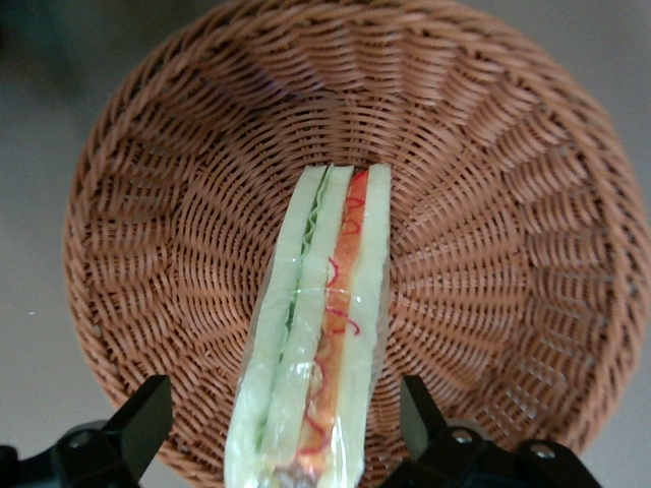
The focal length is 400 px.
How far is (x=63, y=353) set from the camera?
0.948 feet

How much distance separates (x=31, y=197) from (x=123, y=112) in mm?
133

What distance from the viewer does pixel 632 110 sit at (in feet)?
0.695

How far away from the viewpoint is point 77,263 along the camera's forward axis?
0.210 meters

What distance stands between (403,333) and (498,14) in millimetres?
188

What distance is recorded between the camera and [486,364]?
0.241 m

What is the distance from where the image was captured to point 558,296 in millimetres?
211

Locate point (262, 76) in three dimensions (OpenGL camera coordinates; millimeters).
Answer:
(-33, 88, -199)

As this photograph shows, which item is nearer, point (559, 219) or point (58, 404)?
point (559, 219)

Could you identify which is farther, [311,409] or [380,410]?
[380,410]

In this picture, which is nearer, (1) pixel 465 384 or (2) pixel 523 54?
(2) pixel 523 54

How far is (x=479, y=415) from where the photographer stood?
24.0 centimetres

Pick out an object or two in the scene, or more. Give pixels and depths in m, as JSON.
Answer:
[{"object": "sandwich", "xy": [316, 337], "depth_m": 0.168}, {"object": "basket", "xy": [488, 203], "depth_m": 0.220}]

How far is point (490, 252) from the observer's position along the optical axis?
0.740ft

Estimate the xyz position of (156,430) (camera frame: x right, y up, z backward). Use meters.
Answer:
(-0.060, -0.064, -0.137)

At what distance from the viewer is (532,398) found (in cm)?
22.1

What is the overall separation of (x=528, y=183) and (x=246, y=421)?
0.583 feet

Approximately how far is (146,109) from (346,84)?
10.1cm
